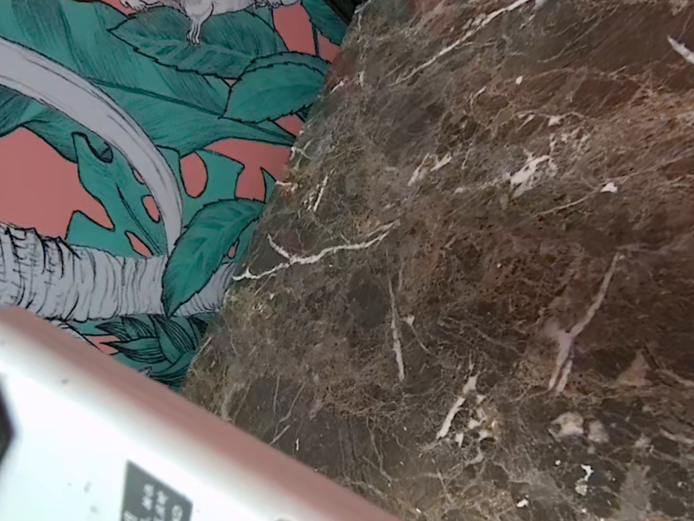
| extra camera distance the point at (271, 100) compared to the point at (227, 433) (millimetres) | 661 |
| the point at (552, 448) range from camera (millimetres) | 244 |
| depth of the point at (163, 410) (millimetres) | 106 |
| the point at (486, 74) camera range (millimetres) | 442 |
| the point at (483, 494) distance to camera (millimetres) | 261 |
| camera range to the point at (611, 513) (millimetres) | 210 |
